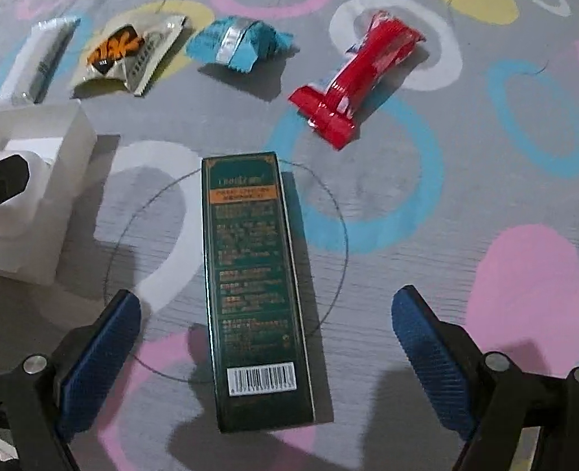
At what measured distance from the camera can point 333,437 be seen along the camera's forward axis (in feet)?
0.444

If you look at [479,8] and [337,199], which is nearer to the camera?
[337,199]

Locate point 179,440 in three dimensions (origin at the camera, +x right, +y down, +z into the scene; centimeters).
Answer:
(-4.8, 9.5, 13.3)

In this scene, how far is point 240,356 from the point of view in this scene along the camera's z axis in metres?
0.124

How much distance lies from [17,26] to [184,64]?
0.734 feet

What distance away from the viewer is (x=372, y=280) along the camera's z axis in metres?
0.158

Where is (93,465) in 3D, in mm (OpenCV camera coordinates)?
(-95, 120, 126)

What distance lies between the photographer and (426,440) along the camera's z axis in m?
0.134

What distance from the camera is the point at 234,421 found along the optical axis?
115 mm

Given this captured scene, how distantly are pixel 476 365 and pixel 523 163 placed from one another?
0.167 metres

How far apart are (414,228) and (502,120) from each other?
0.364 feet

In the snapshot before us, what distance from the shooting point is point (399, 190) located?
0.173m

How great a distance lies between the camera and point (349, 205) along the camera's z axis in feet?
0.558

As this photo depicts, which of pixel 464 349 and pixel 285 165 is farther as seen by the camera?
pixel 285 165

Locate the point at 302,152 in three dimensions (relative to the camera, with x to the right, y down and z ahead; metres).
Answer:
(0.007, -0.043, 0.179)

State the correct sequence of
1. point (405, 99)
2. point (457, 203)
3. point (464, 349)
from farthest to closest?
point (405, 99) → point (457, 203) → point (464, 349)

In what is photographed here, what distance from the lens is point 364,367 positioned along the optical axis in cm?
14.5

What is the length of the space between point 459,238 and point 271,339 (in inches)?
4.27

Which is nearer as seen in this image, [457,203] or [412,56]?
[457,203]

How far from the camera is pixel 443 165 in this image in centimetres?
18.0

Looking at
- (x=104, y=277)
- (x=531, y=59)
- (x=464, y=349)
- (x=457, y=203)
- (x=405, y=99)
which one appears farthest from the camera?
(x=531, y=59)

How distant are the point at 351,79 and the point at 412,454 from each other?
0.193 meters

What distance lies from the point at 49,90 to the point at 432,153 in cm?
26.1
